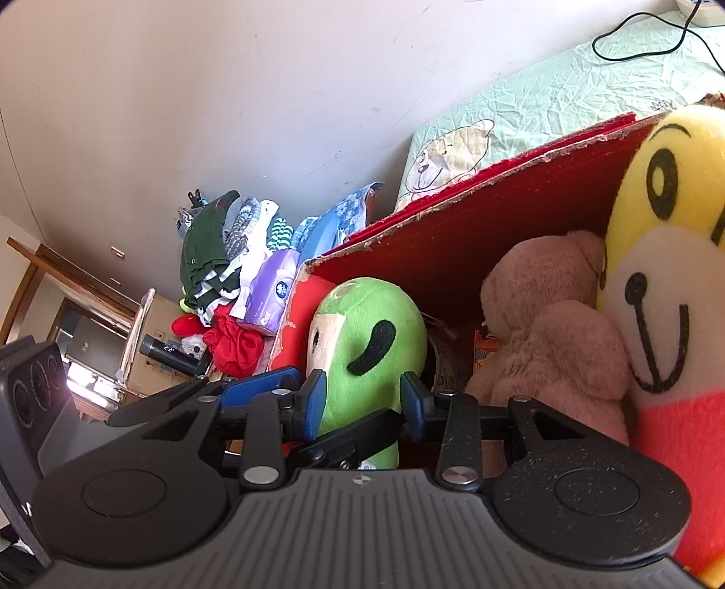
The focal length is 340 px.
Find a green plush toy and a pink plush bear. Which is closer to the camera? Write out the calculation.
Green plush toy: at (363, 375), depth ~ 17.4 cm
Pink plush bear: at (562, 354), depth ~ 10.7 cm
Compare the depths: 10.7 < 17.4
Closer to the camera: pink plush bear
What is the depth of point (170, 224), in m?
1.034
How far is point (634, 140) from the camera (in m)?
0.096
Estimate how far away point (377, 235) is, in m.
0.206
